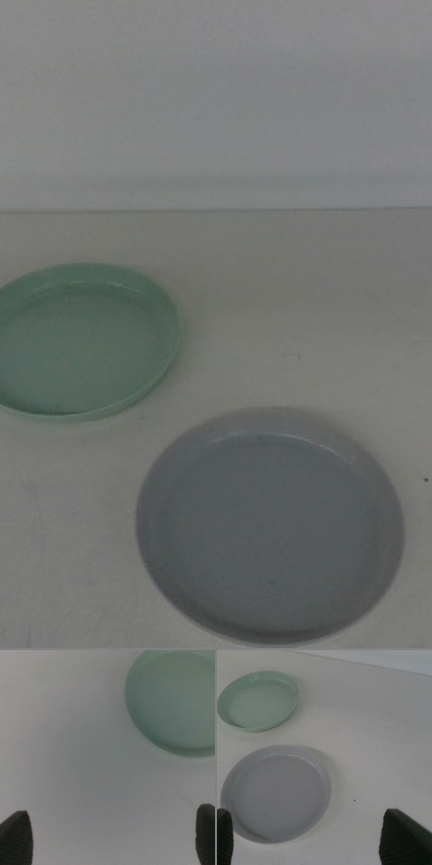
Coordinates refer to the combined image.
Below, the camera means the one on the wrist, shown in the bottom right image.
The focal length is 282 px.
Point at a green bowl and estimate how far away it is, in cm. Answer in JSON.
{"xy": [258, 700], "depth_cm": 63.2}
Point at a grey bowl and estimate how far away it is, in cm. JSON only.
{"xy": [278, 792], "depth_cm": 47.6}
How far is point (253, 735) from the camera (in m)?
0.57
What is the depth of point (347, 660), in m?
0.68
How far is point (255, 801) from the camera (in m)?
0.47
